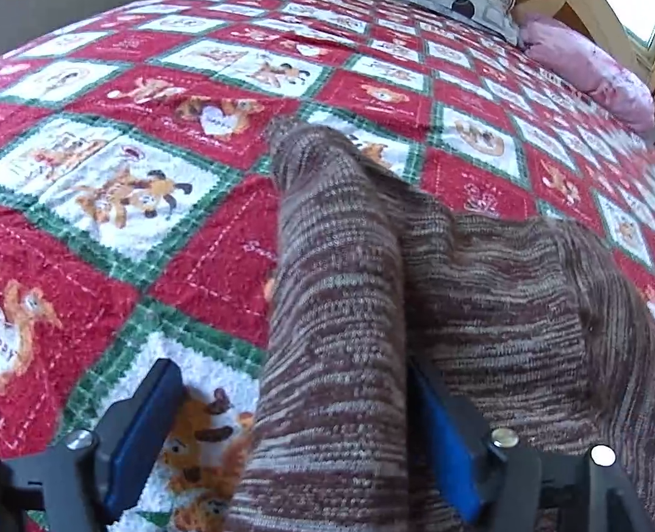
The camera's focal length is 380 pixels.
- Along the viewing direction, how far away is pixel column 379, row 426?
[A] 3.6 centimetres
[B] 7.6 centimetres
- [B] 7.6 centimetres
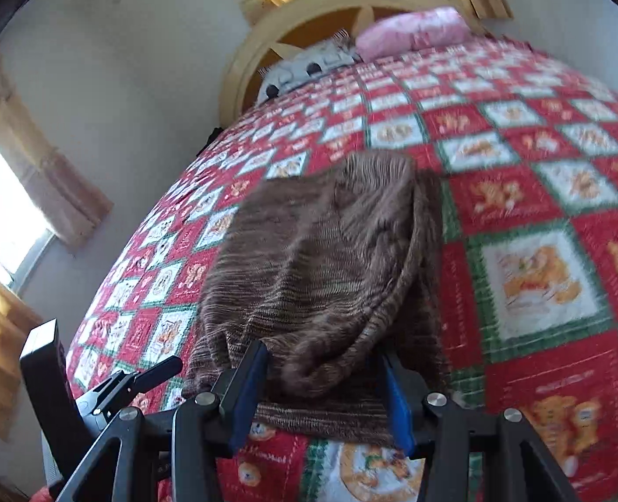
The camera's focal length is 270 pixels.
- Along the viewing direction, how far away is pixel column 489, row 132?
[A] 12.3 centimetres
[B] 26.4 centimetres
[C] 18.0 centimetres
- [B] 26.4 centimetres
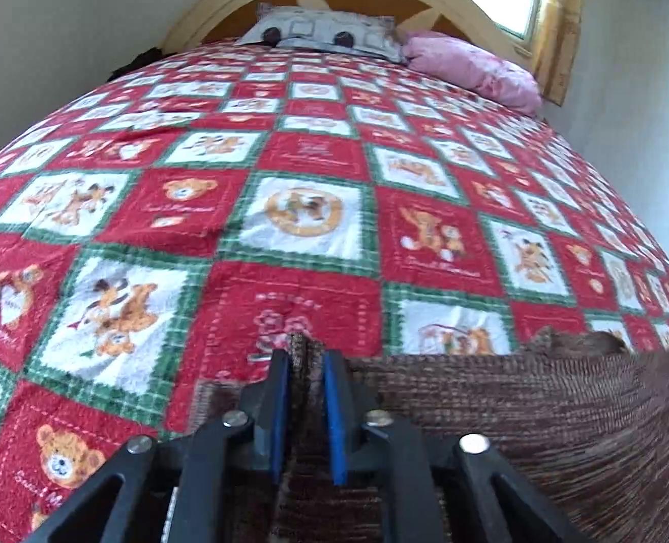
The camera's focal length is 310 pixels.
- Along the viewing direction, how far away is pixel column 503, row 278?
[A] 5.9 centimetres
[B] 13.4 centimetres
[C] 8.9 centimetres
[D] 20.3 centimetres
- [D] 20.3 centimetres
